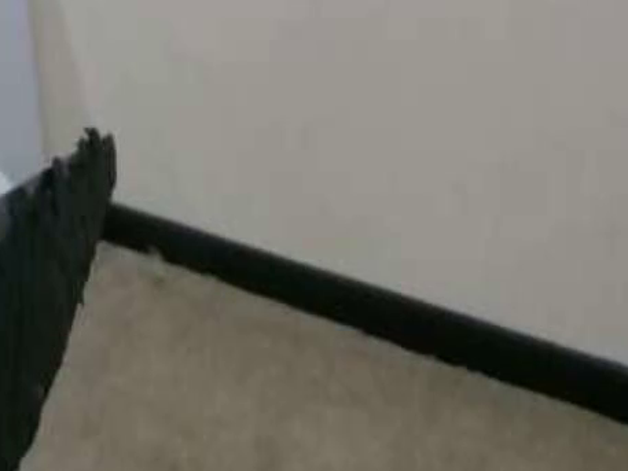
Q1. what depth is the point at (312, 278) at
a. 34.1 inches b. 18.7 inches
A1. a

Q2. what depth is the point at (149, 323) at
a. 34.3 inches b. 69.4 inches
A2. a

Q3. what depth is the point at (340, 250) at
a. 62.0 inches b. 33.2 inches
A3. b

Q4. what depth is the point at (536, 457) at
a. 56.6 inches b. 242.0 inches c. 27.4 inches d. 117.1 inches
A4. c

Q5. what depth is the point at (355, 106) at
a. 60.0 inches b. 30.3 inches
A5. b

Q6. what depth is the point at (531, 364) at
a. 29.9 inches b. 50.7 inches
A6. a

